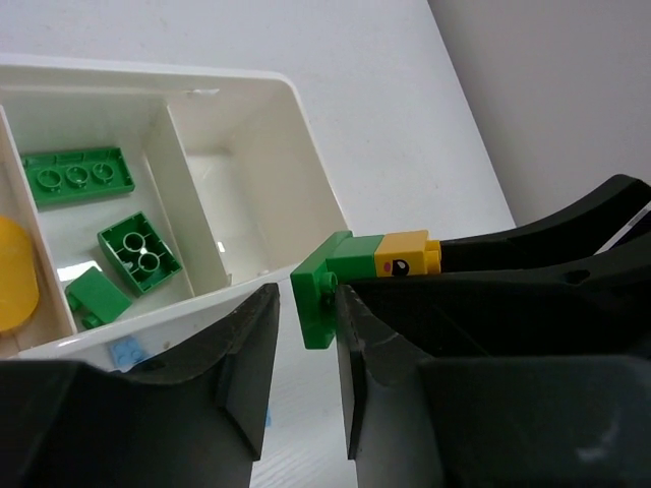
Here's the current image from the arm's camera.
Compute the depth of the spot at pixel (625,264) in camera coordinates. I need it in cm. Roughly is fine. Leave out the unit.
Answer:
11
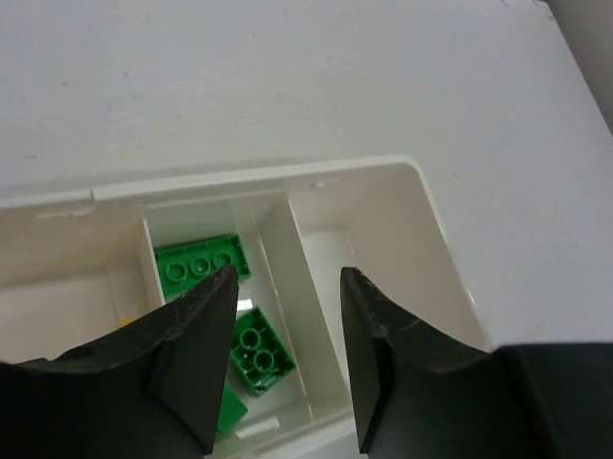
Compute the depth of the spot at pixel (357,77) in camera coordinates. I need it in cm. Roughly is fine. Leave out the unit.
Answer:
43
